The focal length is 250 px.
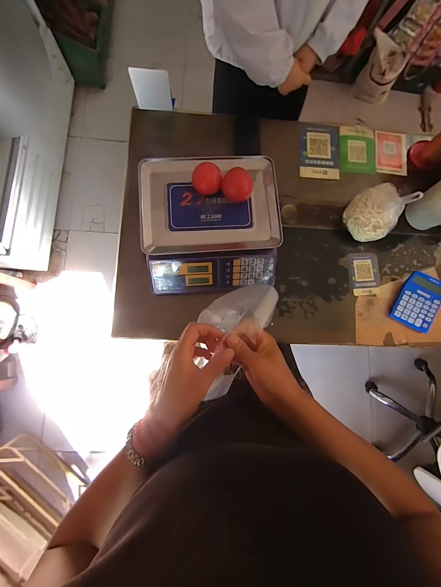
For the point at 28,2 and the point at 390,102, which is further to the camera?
the point at 390,102

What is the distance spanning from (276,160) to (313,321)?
49.9cm

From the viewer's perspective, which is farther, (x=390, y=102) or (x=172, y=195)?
(x=390, y=102)

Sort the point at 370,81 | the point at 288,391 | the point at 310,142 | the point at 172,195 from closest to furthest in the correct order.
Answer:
the point at 288,391, the point at 172,195, the point at 310,142, the point at 370,81

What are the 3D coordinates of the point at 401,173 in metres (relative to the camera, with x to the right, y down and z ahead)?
(0.577, -0.384, 0.784)

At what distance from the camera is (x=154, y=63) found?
5.104ft

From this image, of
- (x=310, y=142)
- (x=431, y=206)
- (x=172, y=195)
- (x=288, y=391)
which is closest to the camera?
(x=288, y=391)

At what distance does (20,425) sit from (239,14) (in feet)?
6.495

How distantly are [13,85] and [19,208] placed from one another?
2.139 feet

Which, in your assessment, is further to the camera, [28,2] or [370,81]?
[370,81]

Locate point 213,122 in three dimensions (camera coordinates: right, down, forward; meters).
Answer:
(-0.021, -0.551, 0.792)

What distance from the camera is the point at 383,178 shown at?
2.563ft

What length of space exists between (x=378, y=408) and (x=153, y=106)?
1.699 meters

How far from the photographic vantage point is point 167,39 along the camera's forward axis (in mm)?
1489

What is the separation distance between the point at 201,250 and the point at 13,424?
155.1 centimetres

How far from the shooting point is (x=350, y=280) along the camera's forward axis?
716 millimetres

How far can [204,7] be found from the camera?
2.224 ft

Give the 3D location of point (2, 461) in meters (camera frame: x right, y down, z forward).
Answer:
(-0.983, 0.759, 1.108)

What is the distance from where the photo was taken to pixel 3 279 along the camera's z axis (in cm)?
114.5

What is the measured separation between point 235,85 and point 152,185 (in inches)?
23.70

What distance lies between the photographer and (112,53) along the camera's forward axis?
1512mm

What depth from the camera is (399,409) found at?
4.308ft

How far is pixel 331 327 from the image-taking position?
0.699 m
